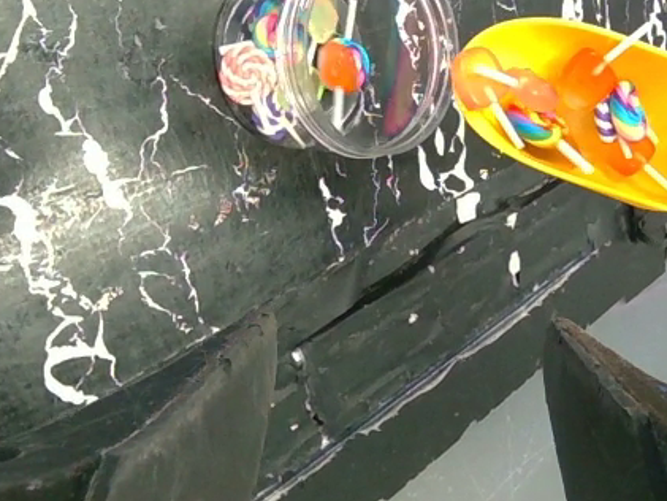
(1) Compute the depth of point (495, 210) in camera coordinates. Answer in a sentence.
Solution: The camera is 42.6 cm from point (495, 210).
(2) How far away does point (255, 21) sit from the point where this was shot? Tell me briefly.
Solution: Roughly 28.3 cm from the viewpoint.
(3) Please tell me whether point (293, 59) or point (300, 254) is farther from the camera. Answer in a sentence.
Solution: I think point (300, 254).
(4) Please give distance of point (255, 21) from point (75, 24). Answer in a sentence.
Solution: I'd say 6.7 cm.
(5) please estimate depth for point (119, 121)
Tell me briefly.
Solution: Looks like 27.7 cm.
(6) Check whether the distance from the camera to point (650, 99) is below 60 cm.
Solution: Yes.
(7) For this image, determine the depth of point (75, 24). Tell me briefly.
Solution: 26.1 cm from the camera.
